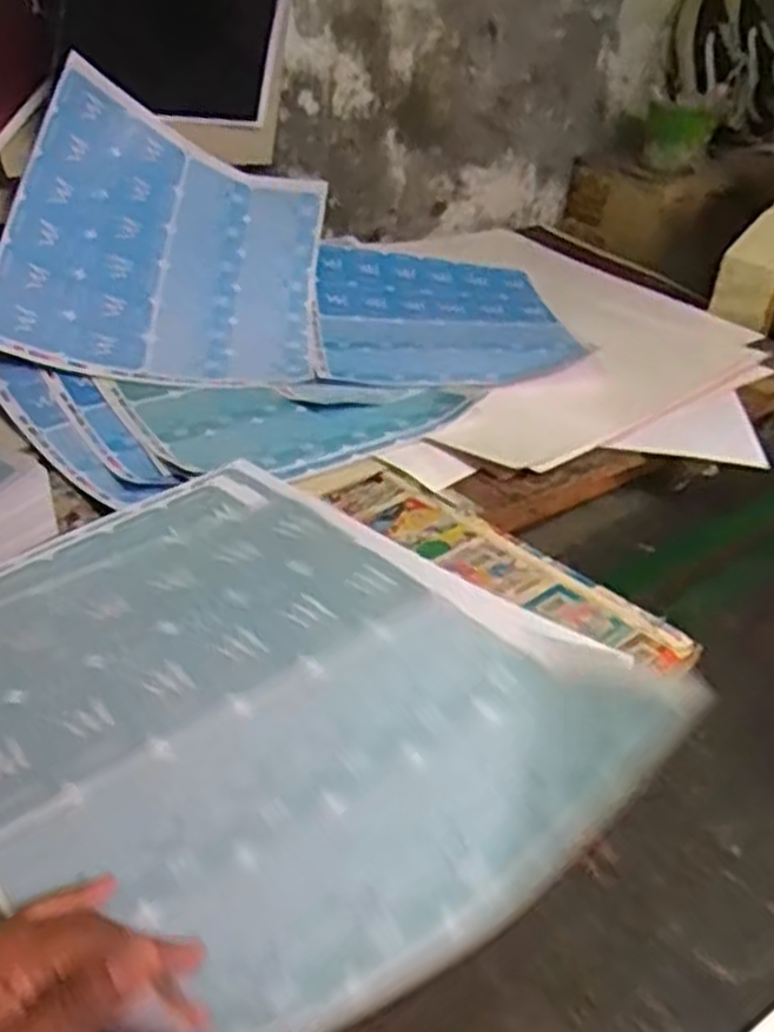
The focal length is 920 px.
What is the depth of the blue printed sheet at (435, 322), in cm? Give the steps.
Edge pixels: (318, 326), (587, 349)
Real size ≈ 35.2 cm
Apparent size = √((587 − 318)² + (349 − 326)²) = 270 px
Depth = focal length × real size ÷ apparent size = 920 × 35.2 ÷ 270 = 119.9 cm
